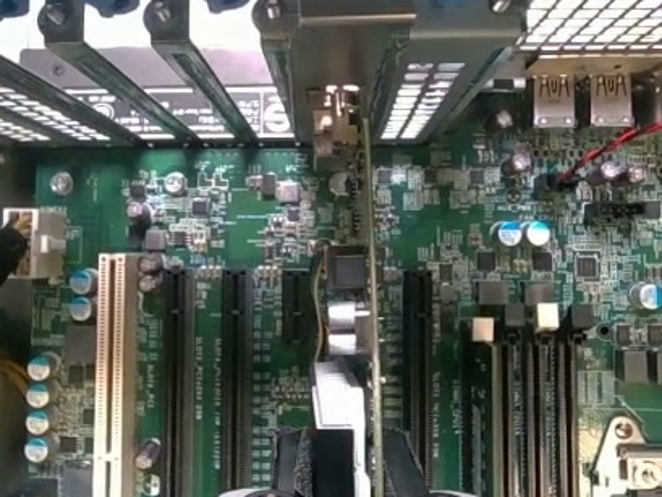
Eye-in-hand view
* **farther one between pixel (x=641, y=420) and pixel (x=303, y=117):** pixel (x=641, y=420)
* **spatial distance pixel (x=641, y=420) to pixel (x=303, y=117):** 15.1 centimetres
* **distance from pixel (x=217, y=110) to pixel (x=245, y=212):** 5.4 centimetres
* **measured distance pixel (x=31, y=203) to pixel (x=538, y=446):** 19.9 centimetres
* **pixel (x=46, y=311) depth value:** 22.2 centimetres
